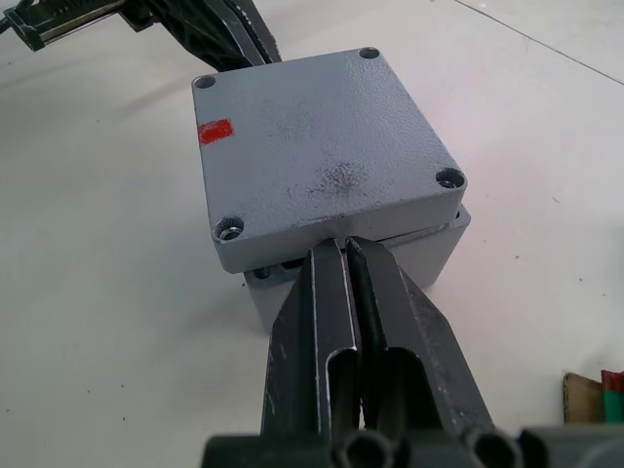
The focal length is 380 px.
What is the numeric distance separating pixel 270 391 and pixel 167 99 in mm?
201

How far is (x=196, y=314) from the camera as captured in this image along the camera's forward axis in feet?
0.460

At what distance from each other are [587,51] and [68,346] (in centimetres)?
31.9

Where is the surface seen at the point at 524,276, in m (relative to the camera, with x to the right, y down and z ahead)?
(0.081, 0.017, 0.145)

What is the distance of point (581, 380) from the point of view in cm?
12.2

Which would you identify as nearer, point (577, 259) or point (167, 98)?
point (577, 259)

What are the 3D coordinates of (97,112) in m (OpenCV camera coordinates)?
(-0.121, -0.068, 0.213)

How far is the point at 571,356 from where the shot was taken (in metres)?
0.127

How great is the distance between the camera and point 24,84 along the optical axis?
231 mm

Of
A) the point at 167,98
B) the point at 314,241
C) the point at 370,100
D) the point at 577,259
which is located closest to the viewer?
the point at 314,241

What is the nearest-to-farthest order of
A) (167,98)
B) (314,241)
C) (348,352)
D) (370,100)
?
1. (348,352)
2. (314,241)
3. (370,100)
4. (167,98)

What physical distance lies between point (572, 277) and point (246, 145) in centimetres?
13.1

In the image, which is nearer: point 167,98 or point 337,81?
point 337,81

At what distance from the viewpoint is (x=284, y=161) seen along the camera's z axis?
10.6 centimetres

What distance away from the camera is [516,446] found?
4.5 centimetres

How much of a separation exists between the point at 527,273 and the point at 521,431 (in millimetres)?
115

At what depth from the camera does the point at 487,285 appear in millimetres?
143

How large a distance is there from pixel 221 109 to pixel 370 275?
75mm

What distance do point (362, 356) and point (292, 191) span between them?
4.9 centimetres

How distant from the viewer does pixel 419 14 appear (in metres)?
0.269

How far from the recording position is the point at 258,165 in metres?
0.106

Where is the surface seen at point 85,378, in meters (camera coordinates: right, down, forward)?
(-0.078, 0.050, 0.129)

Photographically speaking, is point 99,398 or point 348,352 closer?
point 348,352
